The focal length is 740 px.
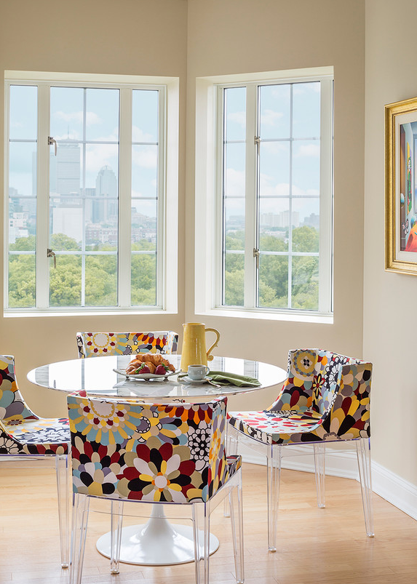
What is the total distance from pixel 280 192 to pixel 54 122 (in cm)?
147

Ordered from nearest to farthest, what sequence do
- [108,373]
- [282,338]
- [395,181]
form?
[108,373]
[395,181]
[282,338]

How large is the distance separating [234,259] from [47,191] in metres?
1.24

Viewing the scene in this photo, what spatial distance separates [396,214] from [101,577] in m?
2.21

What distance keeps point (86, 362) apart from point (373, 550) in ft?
4.99

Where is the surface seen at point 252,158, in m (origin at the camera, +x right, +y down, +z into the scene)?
(0.27, -0.83, 4.61)

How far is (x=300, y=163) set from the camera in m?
4.49

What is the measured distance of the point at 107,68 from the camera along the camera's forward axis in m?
4.47

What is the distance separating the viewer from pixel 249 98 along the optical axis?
461cm

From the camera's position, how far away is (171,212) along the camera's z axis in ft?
15.4

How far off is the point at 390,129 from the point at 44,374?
2.12 metres

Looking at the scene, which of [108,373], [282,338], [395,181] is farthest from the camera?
[282,338]

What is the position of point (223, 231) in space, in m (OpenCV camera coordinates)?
(0.09, -0.39, 4.75)

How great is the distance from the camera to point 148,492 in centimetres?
246

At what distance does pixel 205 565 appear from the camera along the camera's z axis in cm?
243

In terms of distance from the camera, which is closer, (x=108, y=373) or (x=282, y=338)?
(x=108, y=373)

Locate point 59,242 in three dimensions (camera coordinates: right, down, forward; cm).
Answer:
(-93, -31, 465)

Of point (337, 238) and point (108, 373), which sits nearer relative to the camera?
point (108, 373)

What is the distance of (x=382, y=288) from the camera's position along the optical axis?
3.95 meters

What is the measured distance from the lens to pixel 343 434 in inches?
131

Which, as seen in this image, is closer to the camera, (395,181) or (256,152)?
(395,181)

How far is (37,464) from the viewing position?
3196 mm

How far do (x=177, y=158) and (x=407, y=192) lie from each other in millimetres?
1570
